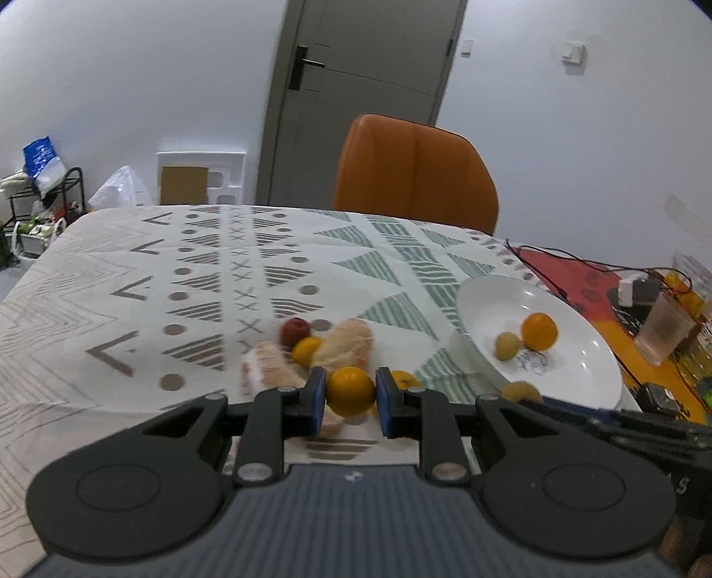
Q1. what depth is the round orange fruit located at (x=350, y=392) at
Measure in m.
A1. 0.129 meters

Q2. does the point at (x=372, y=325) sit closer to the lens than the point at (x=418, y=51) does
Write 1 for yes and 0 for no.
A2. 1

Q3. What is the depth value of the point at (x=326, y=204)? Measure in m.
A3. 1.762 meters

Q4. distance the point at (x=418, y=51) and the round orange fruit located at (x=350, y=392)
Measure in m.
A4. 1.819 meters

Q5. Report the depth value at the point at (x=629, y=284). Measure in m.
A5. 0.498 meters

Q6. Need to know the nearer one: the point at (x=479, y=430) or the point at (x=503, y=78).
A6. the point at (x=479, y=430)

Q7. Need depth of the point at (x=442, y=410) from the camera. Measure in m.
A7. 0.088 meters

